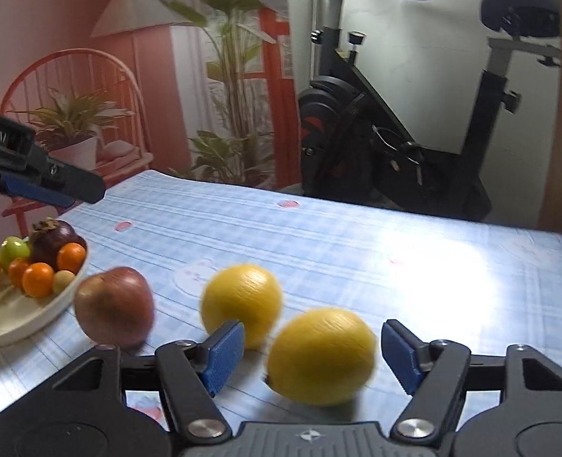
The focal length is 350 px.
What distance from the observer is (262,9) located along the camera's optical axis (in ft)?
3.135

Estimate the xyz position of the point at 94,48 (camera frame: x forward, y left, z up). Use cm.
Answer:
(75.2, 49.1, 46.3)

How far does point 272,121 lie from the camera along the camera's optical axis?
111.5cm

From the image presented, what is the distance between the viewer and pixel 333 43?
1050mm

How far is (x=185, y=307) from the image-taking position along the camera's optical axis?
29.3 cm

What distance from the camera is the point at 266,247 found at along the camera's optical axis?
0.365m

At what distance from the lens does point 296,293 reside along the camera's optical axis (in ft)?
0.972

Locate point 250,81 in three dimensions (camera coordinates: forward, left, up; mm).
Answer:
(1028, 98, 448)

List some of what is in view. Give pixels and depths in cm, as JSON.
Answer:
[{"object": "small beige fruit", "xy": [64, 281], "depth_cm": 31.2}]

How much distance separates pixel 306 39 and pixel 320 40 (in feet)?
0.727

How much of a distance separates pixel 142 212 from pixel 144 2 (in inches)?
26.57

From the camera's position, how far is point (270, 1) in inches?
37.67

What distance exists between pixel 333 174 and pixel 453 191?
18.80 inches

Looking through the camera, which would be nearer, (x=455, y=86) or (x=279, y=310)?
(x=279, y=310)

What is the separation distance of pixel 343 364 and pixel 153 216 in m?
0.365

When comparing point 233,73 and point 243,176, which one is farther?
point 243,176

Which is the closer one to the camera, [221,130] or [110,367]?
[110,367]

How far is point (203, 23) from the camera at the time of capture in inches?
34.85
